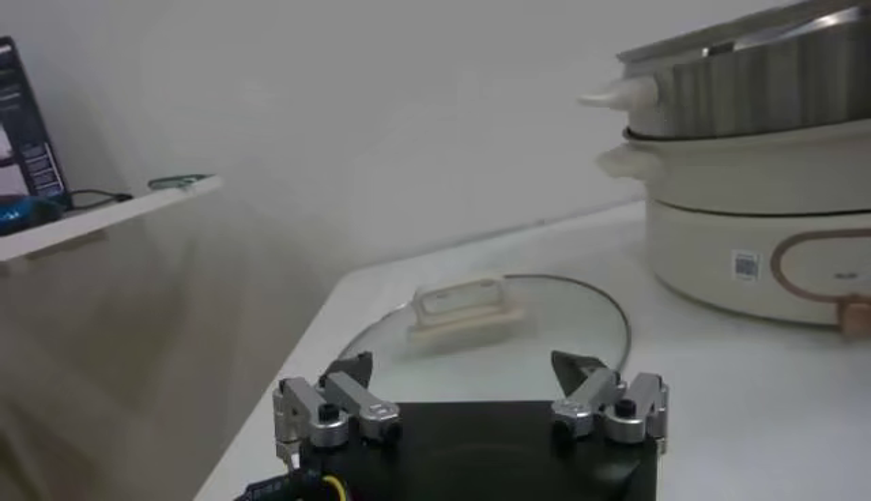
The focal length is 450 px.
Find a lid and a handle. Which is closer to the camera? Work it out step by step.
Lid: at (460, 346), depth ≈ 43.7 cm
Handle: at (630, 94), depth ≈ 35.7 cm
Depths: 35.7 < 43.7
Closer: handle
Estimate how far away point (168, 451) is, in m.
0.963
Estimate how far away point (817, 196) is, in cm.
28.5
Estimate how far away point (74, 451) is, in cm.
98.9
